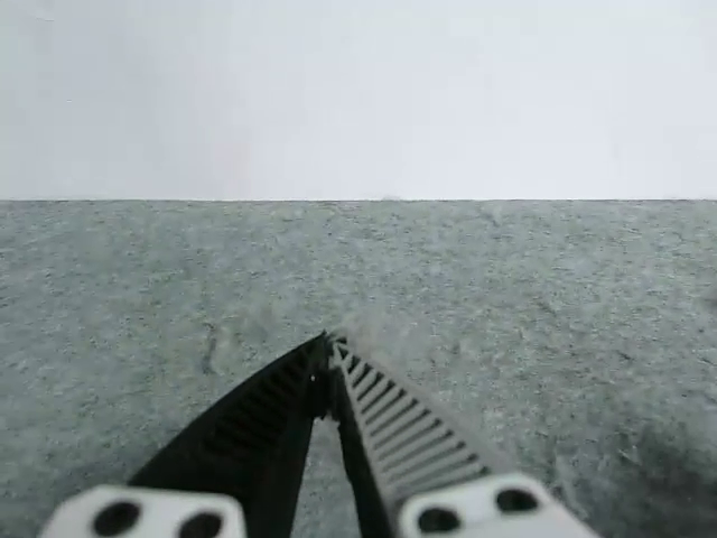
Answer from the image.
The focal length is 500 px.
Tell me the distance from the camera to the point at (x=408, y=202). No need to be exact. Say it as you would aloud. Forty-six centimetres
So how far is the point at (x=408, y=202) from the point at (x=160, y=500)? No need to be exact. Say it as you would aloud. Forty centimetres
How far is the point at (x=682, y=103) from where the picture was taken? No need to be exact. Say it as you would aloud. Forty-two centimetres
